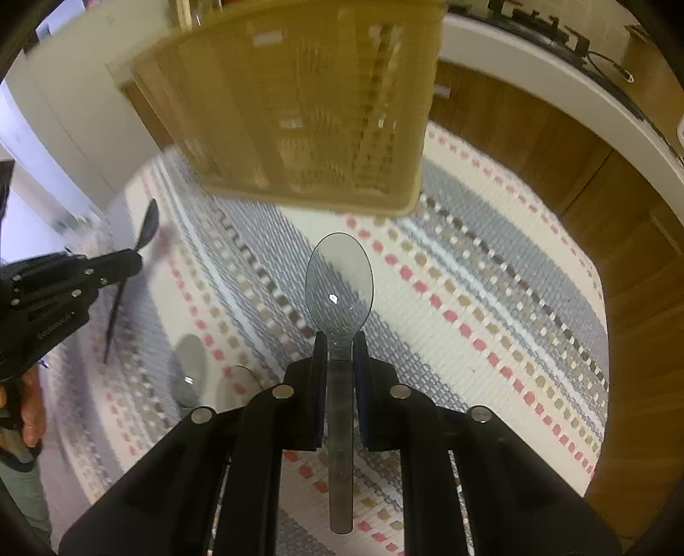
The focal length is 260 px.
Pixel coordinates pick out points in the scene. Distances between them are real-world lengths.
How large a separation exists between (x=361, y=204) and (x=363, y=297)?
66 mm

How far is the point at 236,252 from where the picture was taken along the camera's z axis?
181 millimetres

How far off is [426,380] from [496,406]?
0.049 metres

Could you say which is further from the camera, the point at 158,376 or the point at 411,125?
the point at 158,376

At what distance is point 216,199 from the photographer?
0.204m

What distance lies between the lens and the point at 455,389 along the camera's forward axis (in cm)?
13.2

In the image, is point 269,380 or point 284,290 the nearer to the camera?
point 269,380

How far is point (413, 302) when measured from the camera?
154 millimetres

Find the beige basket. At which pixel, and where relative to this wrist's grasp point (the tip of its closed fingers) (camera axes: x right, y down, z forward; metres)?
[308,103], offset (-0.017, -0.121, -0.022)

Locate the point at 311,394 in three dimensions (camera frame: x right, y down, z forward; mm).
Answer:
(-10, 39, 81)

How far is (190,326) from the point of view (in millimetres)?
162

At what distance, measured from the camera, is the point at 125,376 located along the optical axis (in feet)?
0.490

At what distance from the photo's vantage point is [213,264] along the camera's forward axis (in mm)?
179

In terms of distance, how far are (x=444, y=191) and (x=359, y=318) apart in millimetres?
120

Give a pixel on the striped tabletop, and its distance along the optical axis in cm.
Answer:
(492, 300), 14.9 cm

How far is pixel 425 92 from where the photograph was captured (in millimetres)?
90

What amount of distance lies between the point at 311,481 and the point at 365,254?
0.145 meters

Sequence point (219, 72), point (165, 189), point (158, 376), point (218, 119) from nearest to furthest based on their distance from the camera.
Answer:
point (219, 72)
point (218, 119)
point (158, 376)
point (165, 189)

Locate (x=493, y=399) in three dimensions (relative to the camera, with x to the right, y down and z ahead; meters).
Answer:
(0.091, 0.072, 0.125)
